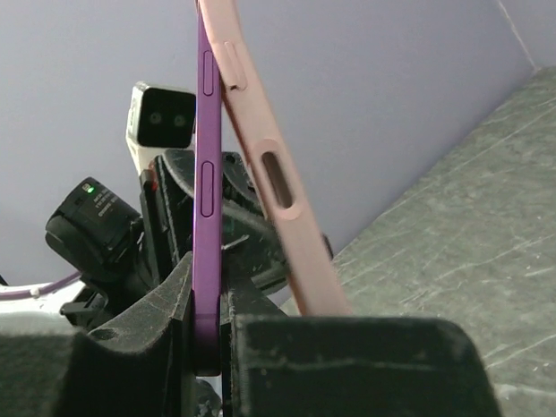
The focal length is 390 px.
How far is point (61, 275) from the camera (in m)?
0.742
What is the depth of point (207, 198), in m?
0.116
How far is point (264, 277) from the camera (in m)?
0.184
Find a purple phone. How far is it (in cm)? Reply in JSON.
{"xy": [208, 182], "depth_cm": 11.7}
